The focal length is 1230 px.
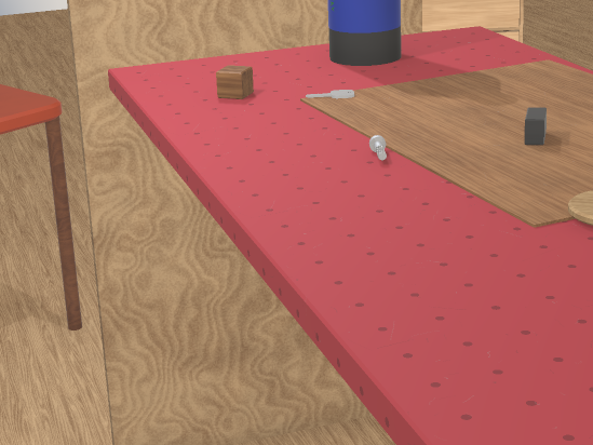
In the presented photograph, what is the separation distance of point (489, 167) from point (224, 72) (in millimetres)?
377

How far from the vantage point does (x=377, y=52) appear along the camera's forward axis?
1463 mm

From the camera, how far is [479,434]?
66.9 centimetres

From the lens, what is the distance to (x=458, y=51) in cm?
151.8

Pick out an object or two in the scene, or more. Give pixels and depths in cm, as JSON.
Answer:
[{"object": "bolt", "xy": [378, 146], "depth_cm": 112.7}, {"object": "block", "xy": [234, 82], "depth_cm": 134.0}]

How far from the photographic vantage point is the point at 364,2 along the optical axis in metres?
1.439

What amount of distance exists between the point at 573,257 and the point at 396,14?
2.101 ft

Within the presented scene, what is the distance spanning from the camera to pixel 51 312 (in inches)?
98.48

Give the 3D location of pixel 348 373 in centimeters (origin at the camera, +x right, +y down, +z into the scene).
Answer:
(3.3, 9.5, 77.7)

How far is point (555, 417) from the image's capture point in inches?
26.90

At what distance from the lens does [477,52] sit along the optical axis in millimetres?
1508

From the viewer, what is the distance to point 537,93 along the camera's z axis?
1309 mm

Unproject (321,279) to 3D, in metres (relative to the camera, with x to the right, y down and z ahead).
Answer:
(0.018, 0.040, 0.875)
